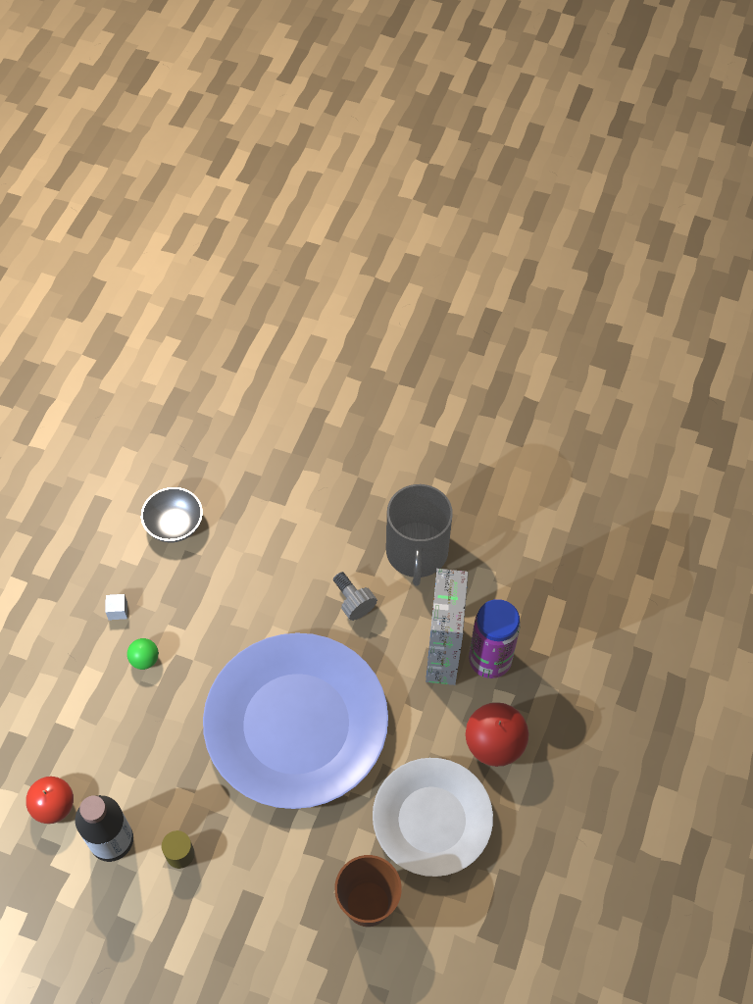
How much distance separates the camera from the cylinder near [177, 849]?
Answer: The depth is 1.68 m.
checking depth order, the box near [446, 626] or point [164, 131] nearer the camera?
Answer: The box near [446, 626], I think.
I'd like the distance from the camera to the cup near [368, 889].
Answer: Somewhere near 1.69 m.
Is point [290, 32] more distant from the camera than 1.1 m?
Answer: yes
Say the depth of point [507, 618].
Answer: 1.73 m from the camera.
Check whether the distance from the camera to the bolt near [354, 597] exceeds 3 m.
Answer: no
camera to point [357, 426] distance pls
Answer: I'd estimate 2.04 m.
Checking: how far is point [230, 932] from my camera right now?
Answer: It's roughly 1.67 m from the lens.
